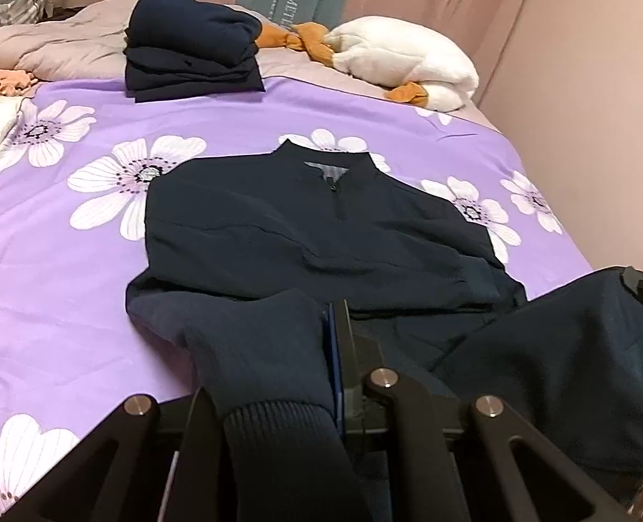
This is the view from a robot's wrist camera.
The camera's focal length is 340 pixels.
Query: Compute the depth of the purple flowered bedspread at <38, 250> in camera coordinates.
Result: 12.0 inches.
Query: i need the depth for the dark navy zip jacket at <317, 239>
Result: 17.0 inches.
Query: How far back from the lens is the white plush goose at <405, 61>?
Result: 31.9 inches.
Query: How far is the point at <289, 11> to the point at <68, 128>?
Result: 44.7 inches.
